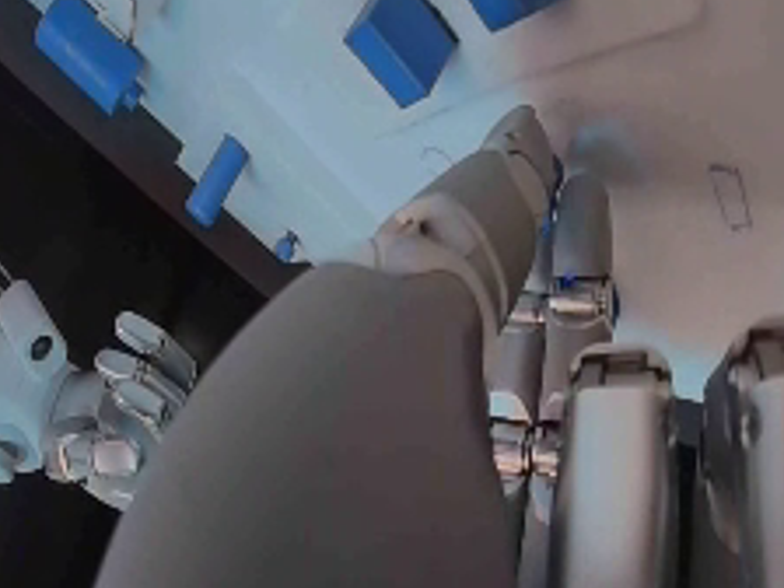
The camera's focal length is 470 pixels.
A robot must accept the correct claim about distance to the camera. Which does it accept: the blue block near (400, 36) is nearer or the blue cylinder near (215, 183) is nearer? the blue block is nearer
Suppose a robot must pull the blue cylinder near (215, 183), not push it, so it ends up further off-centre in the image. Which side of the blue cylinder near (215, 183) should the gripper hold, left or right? left
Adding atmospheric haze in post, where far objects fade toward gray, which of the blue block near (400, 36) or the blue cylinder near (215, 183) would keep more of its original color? the blue block
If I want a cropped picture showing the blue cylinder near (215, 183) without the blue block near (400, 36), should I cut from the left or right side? right
